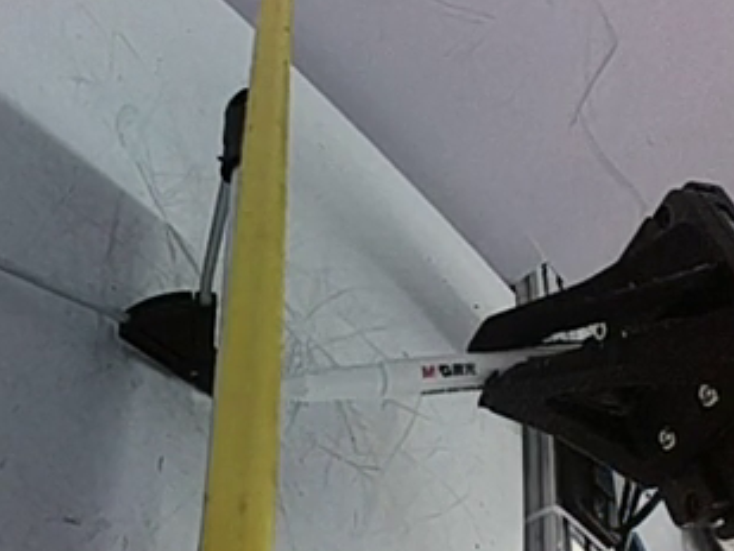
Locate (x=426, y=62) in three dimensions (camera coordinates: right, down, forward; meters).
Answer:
(0.054, -0.182, 0.683)

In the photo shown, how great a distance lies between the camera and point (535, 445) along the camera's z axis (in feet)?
1.94

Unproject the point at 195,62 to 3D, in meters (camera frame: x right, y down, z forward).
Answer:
(-0.115, -0.147, 0.534)

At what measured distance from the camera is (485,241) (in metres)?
0.77

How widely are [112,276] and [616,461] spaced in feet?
0.76

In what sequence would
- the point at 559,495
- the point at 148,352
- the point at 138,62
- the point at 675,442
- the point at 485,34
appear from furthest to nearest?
the point at 485,34, the point at 559,495, the point at 138,62, the point at 148,352, the point at 675,442

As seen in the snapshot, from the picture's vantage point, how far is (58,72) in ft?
1.33

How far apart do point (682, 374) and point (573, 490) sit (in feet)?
1.30

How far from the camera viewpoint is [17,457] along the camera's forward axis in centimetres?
26.2

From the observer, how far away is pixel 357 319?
500 mm

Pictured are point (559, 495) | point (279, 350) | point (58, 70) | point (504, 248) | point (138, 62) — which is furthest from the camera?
point (504, 248)

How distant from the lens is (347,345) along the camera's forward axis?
0.47 metres

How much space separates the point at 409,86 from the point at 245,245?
0.63 metres

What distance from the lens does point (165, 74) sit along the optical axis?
49.4 centimetres

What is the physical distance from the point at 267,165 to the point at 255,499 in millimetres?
46

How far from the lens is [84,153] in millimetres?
386

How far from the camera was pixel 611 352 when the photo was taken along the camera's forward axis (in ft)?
0.68

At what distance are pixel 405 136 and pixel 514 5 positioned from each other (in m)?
0.15

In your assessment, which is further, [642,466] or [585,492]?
[585,492]

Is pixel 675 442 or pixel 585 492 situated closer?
pixel 675 442

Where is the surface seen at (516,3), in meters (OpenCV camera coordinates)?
(0.130, -0.224, 0.647)

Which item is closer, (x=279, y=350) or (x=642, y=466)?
(x=279, y=350)

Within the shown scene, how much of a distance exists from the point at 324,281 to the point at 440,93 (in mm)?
274
